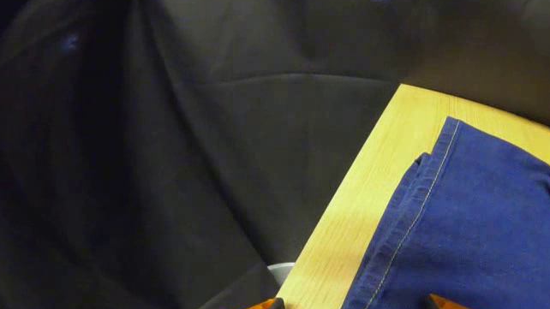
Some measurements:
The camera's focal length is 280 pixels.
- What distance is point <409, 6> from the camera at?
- 260 mm
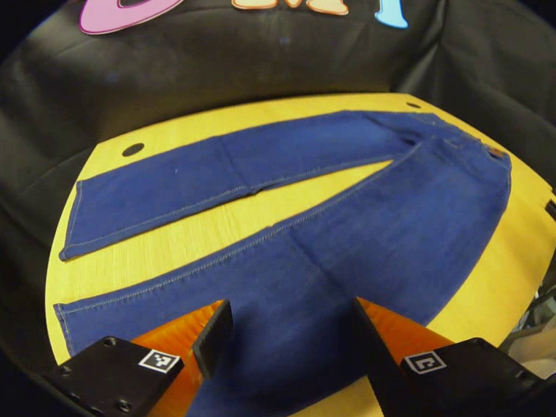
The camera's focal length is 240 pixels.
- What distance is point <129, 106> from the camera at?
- 435 mm
